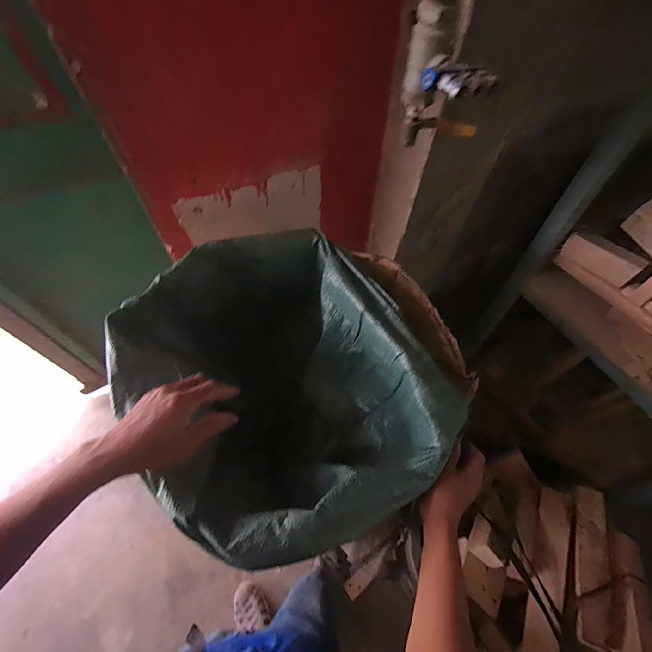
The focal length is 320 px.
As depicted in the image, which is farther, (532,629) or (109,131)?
(532,629)

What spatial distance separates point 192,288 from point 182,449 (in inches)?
14.58

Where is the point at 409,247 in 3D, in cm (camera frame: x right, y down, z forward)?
(22.8, -21.5, 87.8)

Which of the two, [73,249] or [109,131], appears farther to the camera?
[73,249]

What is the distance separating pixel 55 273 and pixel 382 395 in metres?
1.20

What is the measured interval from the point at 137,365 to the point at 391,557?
1097mm

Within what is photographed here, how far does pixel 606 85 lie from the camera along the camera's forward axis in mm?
1060

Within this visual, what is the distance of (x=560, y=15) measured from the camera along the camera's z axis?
0.49 meters

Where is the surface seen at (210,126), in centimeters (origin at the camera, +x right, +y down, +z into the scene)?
(-25.5, -43.9, 70.8)

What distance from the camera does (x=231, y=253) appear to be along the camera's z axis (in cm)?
68.1

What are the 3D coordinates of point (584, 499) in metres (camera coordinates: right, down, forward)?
(0.653, 0.438, 0.814)

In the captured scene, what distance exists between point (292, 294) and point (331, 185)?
0.38 meters

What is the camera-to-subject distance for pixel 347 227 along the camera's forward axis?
106.6 cm

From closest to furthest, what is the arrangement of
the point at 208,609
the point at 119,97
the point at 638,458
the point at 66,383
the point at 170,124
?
the point at 119,97 < the point at 170,124 < the point at 638,458 < the point at 208,609 < the point at 66,383

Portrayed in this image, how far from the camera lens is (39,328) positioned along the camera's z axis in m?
1.26

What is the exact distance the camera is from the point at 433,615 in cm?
39.1

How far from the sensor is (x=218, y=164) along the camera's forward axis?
774mm

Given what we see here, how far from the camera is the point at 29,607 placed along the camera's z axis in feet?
3.57

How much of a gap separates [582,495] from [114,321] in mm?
1141

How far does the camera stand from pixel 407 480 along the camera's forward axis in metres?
0.48

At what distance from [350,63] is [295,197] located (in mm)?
332

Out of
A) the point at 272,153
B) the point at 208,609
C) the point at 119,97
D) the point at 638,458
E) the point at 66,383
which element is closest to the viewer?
the point at 119,97
